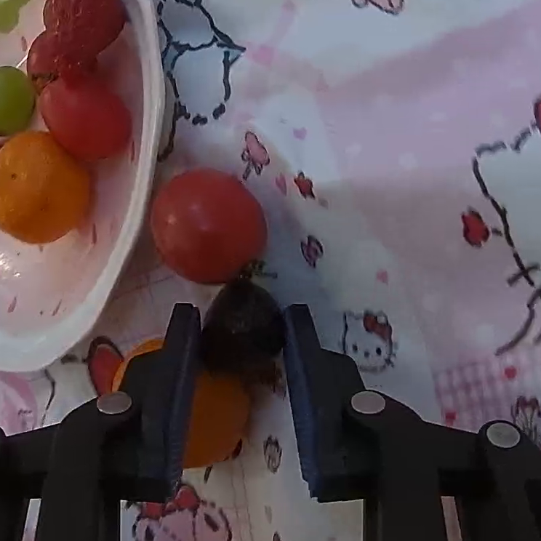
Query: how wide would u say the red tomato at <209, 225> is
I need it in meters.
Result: 0.03 meters
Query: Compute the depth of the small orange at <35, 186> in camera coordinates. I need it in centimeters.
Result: 15 centimeters
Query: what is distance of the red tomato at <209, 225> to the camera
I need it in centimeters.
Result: 11 centimeters
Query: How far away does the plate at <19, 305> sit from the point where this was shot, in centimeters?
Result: 19 centimeters
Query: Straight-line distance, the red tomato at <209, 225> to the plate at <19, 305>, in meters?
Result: 0.13 meters
